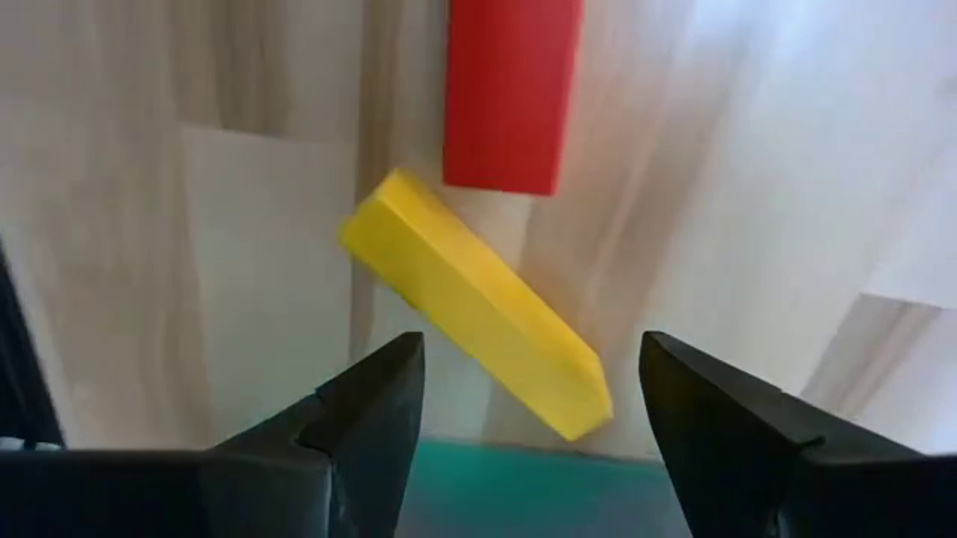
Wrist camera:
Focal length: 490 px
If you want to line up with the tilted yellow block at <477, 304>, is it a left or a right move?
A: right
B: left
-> B
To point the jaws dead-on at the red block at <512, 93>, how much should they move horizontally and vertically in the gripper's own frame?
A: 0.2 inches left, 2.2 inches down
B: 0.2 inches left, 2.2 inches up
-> B
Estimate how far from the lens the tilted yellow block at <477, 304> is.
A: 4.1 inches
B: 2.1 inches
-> A
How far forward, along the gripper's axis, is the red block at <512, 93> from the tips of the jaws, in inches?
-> 0.2 inches
